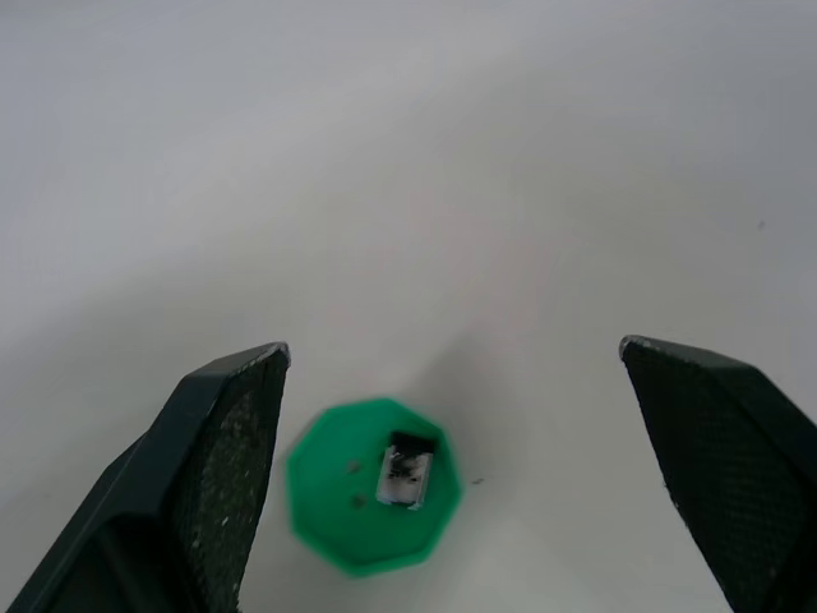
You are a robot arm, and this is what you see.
Prompt: How wide is the small receiver where the fingers would close on it?
Response: 0.013 m

Prompt: How long is the small receiver, measured along its longest visible side?
Response: 0.020 m

Prompt: Work out how far the small receiver is from the camera's viewpoint.
Response: 0.137 m

